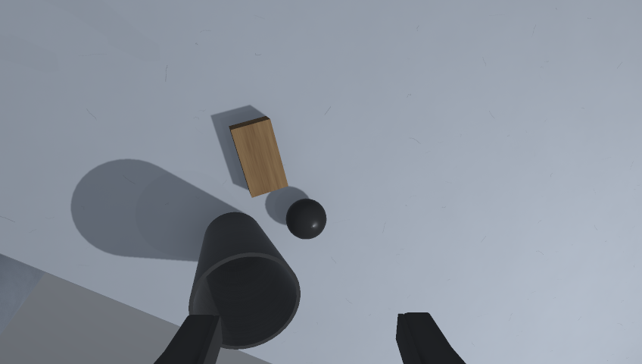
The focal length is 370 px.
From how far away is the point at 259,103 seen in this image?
339 mm

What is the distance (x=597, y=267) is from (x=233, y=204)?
54.8 centimetres

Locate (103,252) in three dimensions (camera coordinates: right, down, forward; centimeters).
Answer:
(-19.5, 6.3, 33.5)

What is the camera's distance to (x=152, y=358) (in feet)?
4.522

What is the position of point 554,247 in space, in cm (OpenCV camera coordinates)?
(32.6, 9.1, 51.8)

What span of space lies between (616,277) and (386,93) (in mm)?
508

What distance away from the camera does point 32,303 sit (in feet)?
3.917

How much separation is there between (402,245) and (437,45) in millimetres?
221

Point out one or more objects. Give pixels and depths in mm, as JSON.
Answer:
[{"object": "ball", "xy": [306, 218], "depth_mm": 345}, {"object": "cup", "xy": [244, 282], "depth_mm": 345}, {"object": "block", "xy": [259, 155], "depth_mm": 331}]

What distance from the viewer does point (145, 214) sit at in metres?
0.337

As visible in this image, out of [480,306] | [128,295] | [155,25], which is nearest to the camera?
[155,25]

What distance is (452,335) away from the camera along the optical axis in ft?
1.661

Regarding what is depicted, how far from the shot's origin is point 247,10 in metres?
0.314

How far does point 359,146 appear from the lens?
0.382m

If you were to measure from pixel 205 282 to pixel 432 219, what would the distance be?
0.262 meters

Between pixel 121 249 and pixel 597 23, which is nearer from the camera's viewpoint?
pixel 121 249

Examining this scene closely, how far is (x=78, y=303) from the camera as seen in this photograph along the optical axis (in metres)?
1.238

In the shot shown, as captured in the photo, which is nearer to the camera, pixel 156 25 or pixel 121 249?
pixel 156 25
